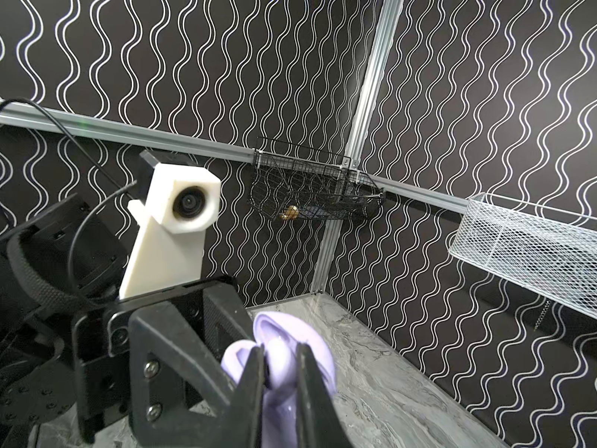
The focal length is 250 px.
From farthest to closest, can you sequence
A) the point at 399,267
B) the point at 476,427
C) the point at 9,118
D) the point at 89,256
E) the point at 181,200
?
the point at 399,267 > the point at 476,427 > the point at 9,118 > the point at 89,256 > the point at 181,200

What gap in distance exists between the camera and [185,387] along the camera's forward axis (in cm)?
13.5

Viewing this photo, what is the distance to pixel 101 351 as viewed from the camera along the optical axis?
0.418ft

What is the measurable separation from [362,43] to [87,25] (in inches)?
25.47

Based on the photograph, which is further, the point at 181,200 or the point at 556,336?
the point at 556,336

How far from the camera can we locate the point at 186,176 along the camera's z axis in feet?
0.417

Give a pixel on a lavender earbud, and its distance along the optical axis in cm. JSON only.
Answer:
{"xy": [281, 366], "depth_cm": 8.7}

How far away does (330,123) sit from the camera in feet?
2.416

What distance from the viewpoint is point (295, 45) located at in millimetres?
579

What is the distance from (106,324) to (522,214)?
0.560 metres

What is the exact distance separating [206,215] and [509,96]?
69.4cm

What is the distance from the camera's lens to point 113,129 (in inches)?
15.71

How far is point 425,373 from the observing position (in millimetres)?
676

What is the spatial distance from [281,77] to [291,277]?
0.564 metres

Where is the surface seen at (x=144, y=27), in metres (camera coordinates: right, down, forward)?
(-0.259, -0.310, 0.393)

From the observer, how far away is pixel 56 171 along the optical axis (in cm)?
38.5

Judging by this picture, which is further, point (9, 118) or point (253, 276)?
point (253, 276)

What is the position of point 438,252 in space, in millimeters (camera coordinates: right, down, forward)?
(348, 67, 661)
